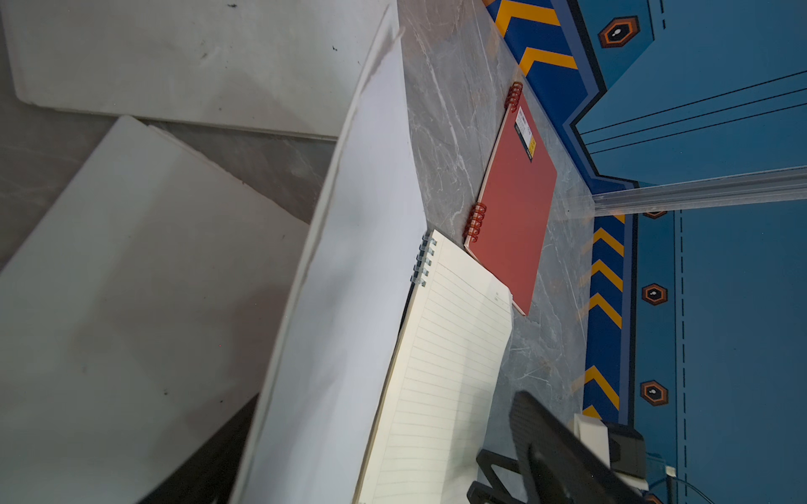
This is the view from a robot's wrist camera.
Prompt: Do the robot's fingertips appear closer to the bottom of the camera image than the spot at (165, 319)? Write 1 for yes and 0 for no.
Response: 1.

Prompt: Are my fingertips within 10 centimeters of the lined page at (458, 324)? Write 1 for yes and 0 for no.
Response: 0

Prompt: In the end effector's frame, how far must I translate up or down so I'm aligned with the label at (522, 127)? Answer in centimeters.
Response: Move the gripper 5.0 centimeters up.

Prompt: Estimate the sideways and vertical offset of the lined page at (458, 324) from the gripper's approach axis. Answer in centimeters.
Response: Go 6.8 centimeters right and 11.6 centimeters down.

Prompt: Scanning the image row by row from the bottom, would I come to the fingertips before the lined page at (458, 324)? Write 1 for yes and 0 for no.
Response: 1.

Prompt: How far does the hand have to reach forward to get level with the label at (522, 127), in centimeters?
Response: Approximately 38.3 centimeters.

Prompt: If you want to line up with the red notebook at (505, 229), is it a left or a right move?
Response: Right, as far as I can tell.

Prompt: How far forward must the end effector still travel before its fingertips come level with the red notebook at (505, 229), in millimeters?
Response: Roughly 284 millimeters ahead of the tips.

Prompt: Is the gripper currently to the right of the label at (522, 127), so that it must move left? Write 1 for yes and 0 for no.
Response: 0

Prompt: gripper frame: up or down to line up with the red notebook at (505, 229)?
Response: It's down.

